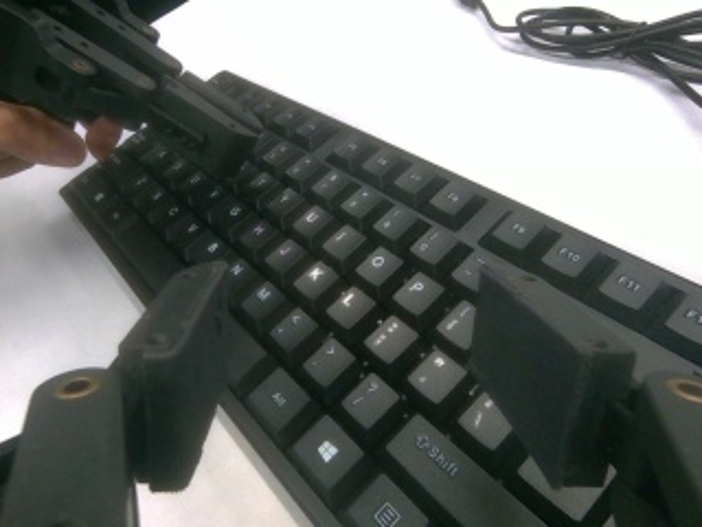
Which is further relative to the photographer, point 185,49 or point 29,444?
point 185,49

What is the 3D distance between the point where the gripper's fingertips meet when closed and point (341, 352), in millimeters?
50

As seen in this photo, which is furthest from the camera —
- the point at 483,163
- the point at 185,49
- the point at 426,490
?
the point at 185,49

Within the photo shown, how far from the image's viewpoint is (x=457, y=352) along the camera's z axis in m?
0.151

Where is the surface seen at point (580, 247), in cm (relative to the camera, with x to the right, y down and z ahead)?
(7.4, -0.5, 16.3)

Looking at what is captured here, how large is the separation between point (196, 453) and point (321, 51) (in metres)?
0.308

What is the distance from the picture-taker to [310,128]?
0.233 m

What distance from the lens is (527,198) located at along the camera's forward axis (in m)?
0.210

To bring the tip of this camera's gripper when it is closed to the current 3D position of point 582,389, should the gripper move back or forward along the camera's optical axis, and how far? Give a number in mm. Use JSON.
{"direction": "back", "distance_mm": 41}

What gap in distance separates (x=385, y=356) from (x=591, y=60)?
0.679ft

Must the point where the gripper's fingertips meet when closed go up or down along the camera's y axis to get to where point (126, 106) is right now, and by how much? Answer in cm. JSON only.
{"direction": "up", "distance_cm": 6.4}

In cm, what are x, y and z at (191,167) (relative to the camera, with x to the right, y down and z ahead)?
(-8.2, -4.9, 23.9)

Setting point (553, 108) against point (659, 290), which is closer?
point (659, 290)

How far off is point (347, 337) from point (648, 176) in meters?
0.143

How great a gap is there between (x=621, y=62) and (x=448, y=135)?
96 millimetres

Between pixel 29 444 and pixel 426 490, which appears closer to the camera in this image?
pixel 29 444

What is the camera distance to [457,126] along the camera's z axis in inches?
9.82

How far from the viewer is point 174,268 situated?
200 mm

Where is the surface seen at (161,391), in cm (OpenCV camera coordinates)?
(-2.7, 1.8, 6.5)

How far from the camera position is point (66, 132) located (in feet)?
0.649

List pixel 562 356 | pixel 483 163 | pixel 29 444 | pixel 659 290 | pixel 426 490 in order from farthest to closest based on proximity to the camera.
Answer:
pixel 483 163 → pixel 659 290 → pixel 426 490 → pixel 562 356 → pixel 29 444

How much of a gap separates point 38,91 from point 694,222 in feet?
0.791

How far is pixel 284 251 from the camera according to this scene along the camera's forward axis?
18.9 cm

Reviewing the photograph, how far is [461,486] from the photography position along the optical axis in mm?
127

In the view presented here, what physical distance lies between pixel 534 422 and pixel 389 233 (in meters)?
0.108

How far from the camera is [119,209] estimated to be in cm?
23.3

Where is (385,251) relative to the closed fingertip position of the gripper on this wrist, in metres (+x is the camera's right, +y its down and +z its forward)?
(0.013, -0.011, 0.066)
